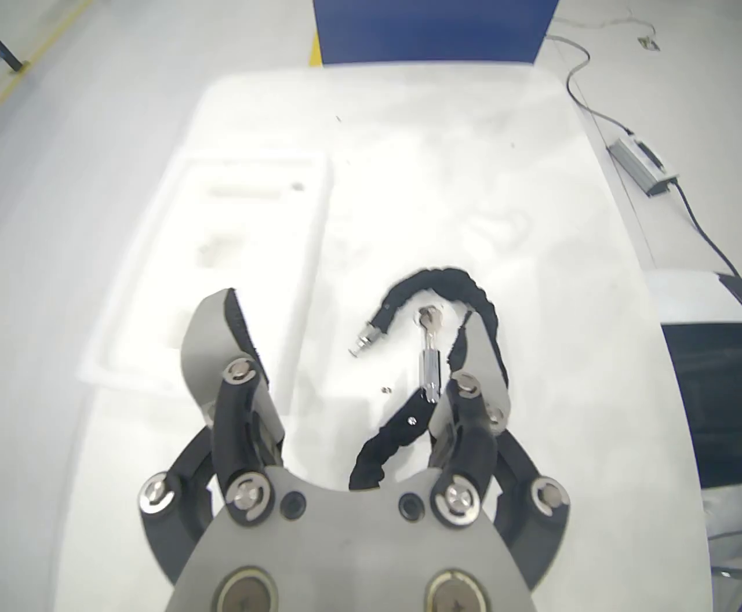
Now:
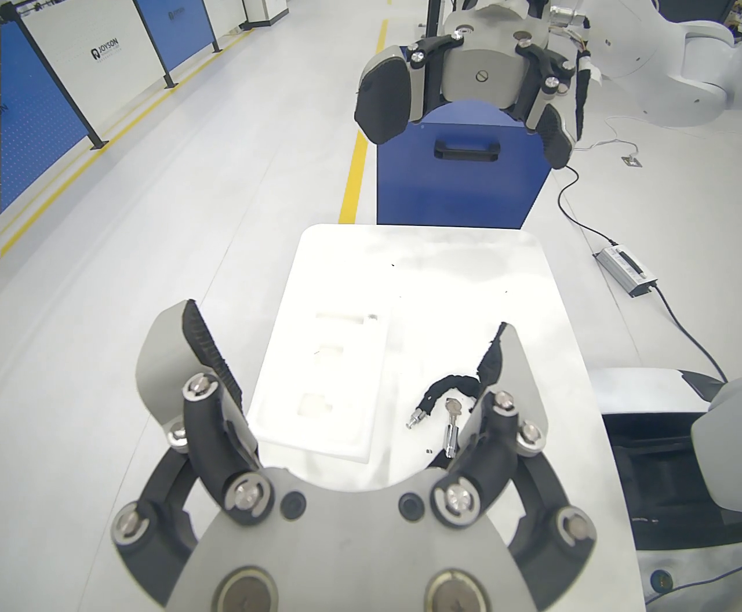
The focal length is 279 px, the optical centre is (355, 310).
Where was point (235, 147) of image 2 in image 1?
[169, 42]
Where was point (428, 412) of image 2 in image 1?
[383, 330]
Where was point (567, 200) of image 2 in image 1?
[577, 84]
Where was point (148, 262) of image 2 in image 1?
[76, 192]
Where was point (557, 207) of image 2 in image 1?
[566, 91]
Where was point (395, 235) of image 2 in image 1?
[344, 76]
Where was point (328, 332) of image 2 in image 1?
[226, 217]
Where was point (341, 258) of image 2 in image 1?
[260, 117]
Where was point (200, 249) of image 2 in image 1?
[133, 169]
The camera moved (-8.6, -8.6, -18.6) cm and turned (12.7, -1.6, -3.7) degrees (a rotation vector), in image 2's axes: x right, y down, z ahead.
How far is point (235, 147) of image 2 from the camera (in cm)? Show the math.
Match in image 1: (169, 42)
Lens distortion: too large to triangulate
Depth by eye ~ 223.6 cm
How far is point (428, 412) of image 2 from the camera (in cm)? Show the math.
Match in image 1: (383, 330)
Lens distortion: small
Corrected for the turn = (383, 330) rotated by (-12.7, 1.6, 3.7) degrees = (389, 397)
Parallax in x = 389 - 428 = -39 px
Pixels from centre = 389 - 355 = 34 px
Depth = (focal length * move right - pixels from centre * move ahead) / parallax = (279 * (-8.6) - 34 * (-18.6)) / (-39) = (-2399.4 - (-632.4)) / (-39) = -1767 / (-39) = 45.3 cm
